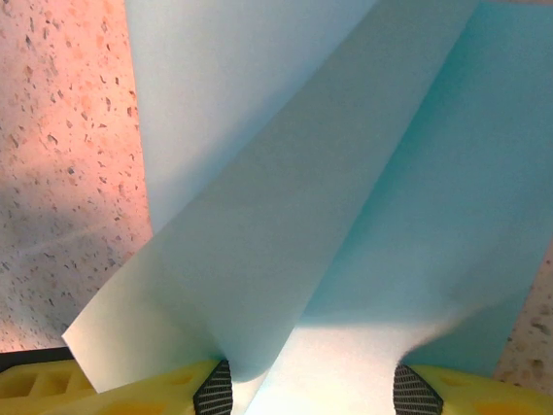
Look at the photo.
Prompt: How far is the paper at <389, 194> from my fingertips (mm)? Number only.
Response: 48

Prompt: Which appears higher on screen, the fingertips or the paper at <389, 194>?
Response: the paper at <389, 194>

